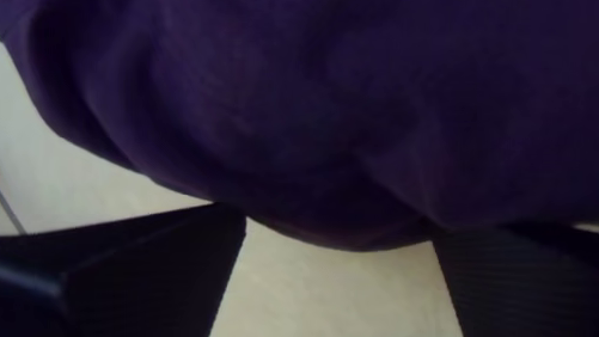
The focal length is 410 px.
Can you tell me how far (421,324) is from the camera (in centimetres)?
13.4

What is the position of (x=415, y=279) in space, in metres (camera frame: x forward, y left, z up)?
(0.127, -0.037, -0.037)

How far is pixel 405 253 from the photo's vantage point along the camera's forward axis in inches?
4.90

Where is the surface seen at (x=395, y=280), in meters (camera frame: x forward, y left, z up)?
(0.130, -0.031, -0.038)

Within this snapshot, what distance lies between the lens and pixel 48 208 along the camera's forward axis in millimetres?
214

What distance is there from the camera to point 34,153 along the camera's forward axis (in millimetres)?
200

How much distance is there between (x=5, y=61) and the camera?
0.186m

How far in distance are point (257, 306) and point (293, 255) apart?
3.7 centimetres

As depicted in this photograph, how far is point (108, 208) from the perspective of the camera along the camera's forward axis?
18.1 centimetres

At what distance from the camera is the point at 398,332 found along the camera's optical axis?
13.9 centimetres

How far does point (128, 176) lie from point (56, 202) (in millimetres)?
80

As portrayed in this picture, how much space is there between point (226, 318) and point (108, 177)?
8.1 cm

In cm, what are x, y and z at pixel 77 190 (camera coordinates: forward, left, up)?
(19.0, 11.4, -1.5)

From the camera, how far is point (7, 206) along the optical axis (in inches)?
9.88

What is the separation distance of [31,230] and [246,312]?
0.180 meters

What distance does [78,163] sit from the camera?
180mm
